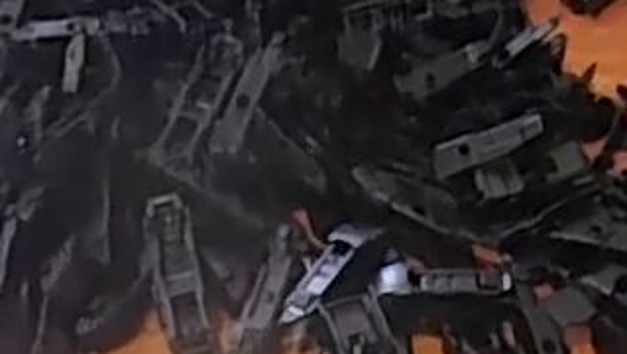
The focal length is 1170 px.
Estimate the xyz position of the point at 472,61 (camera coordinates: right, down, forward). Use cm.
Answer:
(7.8, -5.6, 57.4)

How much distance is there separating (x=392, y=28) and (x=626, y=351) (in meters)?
0.20

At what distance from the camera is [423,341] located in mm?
492

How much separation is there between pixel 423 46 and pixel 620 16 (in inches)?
6.09

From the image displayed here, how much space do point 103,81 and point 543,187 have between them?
0.21 meters

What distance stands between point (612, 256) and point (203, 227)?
17.8cm

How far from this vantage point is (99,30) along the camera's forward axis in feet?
1.89

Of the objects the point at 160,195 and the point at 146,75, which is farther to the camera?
the point at 146,75

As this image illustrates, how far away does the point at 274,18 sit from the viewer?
1.972ft

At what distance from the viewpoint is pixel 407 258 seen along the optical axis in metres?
0.51

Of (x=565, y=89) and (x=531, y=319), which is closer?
(x=531, y=319)

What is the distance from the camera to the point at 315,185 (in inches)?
20.27

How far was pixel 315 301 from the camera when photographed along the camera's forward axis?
0.48 metres

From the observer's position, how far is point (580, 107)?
58.5 cm

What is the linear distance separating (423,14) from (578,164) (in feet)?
0.39

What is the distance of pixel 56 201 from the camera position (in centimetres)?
50.6

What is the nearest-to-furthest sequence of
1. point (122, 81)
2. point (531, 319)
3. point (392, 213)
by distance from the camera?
point (531, 319) < point (392, 213) < point (122, 81)

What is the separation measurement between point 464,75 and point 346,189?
97 millimetres

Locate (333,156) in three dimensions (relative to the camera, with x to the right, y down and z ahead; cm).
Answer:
(0.9, -0.9, 52.6)

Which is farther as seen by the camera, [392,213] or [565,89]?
[565,89]

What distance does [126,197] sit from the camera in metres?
0.51

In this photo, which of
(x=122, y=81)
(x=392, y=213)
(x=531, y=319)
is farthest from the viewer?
(x=122, y=81)

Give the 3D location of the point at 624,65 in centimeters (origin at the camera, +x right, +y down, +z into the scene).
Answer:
(16.8, -6.0, 62.6)
